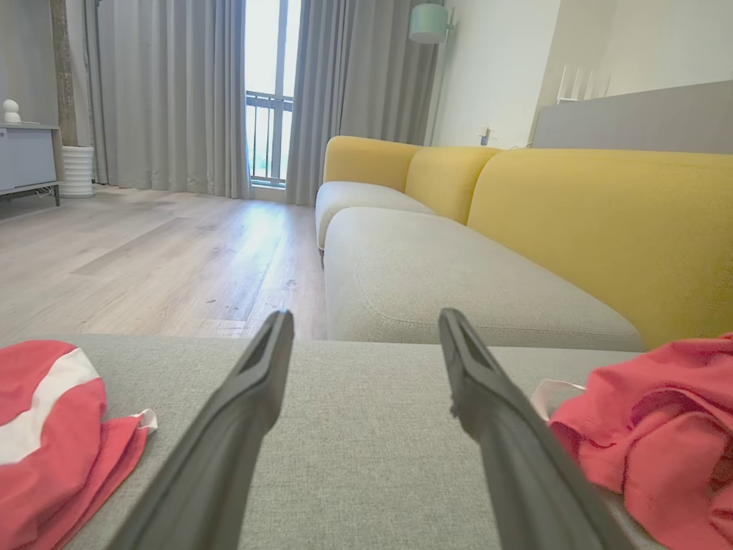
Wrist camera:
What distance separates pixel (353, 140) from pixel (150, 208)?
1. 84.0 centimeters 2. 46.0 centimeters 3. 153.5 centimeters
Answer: 3
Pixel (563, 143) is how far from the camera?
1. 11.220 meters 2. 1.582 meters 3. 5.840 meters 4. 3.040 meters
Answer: 2
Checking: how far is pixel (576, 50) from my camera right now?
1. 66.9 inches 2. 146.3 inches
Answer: 1
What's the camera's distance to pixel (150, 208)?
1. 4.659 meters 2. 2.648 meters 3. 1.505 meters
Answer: 2
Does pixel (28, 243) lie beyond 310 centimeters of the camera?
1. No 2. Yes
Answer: 1
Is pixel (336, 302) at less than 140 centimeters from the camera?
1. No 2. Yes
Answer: 2
